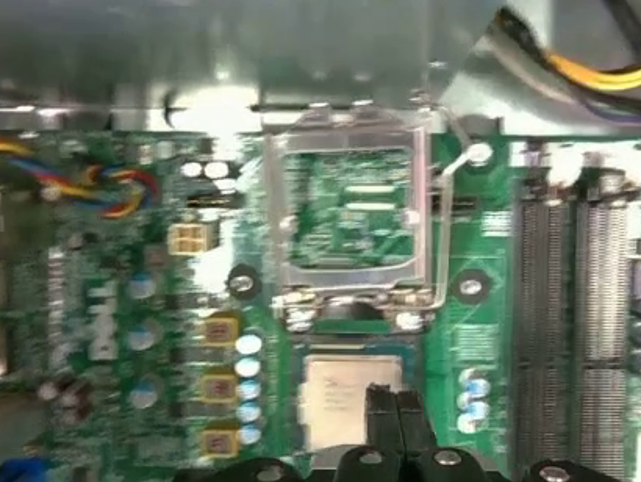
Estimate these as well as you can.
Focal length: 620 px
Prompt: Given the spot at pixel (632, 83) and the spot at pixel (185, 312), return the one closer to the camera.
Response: the spot at pixel (632, 83)

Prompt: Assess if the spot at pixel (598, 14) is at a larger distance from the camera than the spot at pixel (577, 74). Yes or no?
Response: yes

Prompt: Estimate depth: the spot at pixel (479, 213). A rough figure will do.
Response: 0.20 m

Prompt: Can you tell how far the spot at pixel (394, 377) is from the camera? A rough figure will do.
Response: 0.20 m

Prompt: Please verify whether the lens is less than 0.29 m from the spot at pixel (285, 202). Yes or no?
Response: yes

